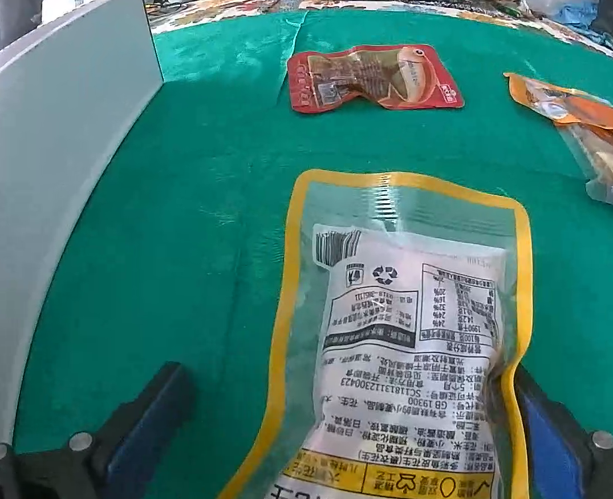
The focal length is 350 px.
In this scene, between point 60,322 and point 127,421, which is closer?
point 127,421

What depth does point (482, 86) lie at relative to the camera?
0.232 meters

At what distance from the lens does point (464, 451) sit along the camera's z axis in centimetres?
7.1

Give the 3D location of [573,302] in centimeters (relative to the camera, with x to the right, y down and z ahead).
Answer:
(11.2, 2.2, 11.6)

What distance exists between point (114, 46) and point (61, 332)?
0.626ft

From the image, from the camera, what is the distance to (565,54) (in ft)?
1.023

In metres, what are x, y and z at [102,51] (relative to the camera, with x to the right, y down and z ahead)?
(-0.140, -0.133, 0.179)

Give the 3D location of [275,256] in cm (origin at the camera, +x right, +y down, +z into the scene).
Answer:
(-1.3, 0.3, 14.4)

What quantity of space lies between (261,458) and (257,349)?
0.039m

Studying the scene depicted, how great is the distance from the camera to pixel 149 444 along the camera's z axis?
0.077 meters

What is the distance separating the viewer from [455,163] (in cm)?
17.3

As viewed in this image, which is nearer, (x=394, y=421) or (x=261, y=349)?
(x=394, y=421)

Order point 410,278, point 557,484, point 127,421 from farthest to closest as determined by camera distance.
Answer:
point 410,278 → point 127,421 → point 557,484

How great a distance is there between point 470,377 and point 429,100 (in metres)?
0.189

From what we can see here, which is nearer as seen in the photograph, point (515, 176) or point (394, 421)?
point (394, 421)

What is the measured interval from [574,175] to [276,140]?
0.182 m

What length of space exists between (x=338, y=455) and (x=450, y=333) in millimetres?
48

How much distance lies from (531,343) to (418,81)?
18.8cm

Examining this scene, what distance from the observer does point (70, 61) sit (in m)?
0.151

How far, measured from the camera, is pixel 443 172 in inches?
6.63

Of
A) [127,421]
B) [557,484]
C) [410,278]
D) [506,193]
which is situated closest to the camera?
[557,484]

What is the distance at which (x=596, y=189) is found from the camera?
0.143 m

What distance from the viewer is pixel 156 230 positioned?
160 millimetres
